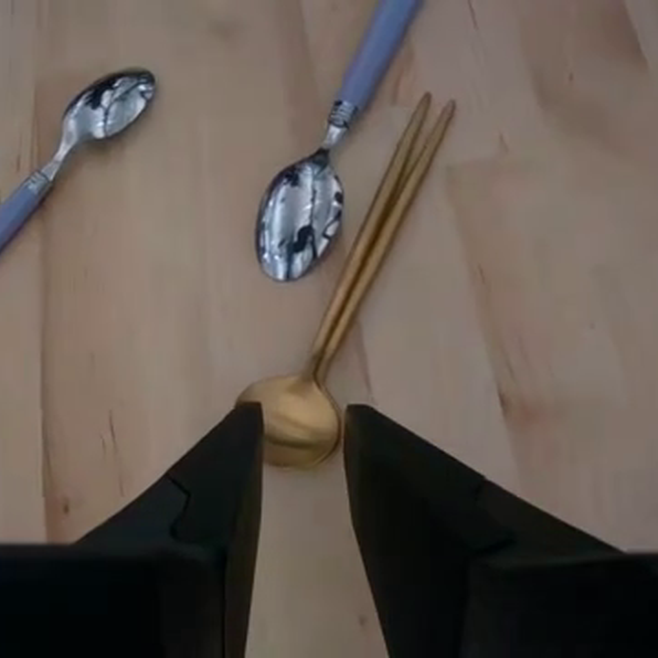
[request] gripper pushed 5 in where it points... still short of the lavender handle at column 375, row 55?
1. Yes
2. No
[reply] 1
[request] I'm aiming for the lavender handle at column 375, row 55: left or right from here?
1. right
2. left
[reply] 1
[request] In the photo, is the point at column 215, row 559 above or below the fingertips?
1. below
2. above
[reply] 1
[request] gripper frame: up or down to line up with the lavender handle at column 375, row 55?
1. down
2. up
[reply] 2
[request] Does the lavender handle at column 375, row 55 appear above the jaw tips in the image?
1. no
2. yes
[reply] 2
